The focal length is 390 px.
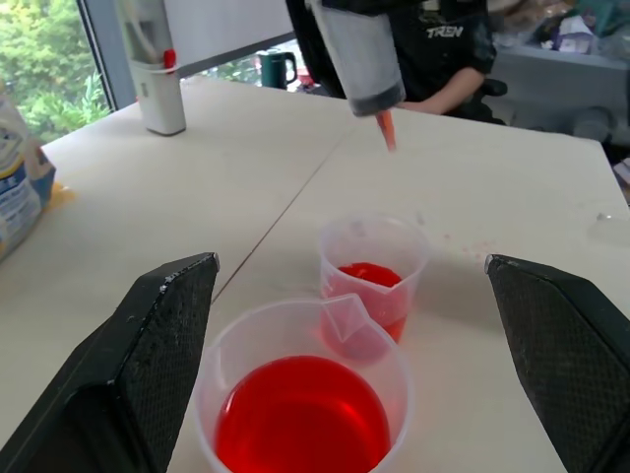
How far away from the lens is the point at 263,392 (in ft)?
0.70

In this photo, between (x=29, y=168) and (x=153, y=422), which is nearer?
(x=153, y=422)

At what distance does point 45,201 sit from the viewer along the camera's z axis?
378mm

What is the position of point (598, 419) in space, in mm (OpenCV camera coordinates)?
(45, 28, 61)

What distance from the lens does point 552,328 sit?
0.07 metres

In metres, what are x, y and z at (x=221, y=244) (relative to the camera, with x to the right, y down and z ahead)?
(-0.090, 0.003, 0.376)

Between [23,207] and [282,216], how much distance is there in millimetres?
235

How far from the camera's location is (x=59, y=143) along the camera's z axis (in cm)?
51.5

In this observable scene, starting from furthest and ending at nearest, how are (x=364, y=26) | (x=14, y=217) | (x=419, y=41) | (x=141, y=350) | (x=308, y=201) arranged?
(x=419, y=41)
(x=308, y=201)
(x=14, y=217)
(x=364, y=26)
(x=141, y=350)

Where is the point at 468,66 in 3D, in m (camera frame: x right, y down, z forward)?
(0.387, -0.442, 0.971)

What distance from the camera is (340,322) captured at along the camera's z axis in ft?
0.69

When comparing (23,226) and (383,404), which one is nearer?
(383,404)

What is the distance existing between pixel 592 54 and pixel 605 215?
3.532 ft

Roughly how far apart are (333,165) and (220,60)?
722mm

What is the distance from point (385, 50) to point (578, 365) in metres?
0.20

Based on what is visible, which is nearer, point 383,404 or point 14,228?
point 383,404

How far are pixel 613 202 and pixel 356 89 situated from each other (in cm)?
42.9

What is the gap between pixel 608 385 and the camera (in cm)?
6.0

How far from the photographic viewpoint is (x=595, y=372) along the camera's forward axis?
63 mm

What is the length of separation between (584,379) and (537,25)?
1.51 m

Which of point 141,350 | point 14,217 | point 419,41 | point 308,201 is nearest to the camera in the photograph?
point 141,350

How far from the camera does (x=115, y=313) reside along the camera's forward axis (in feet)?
0.22

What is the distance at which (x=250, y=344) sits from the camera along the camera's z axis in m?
0.21
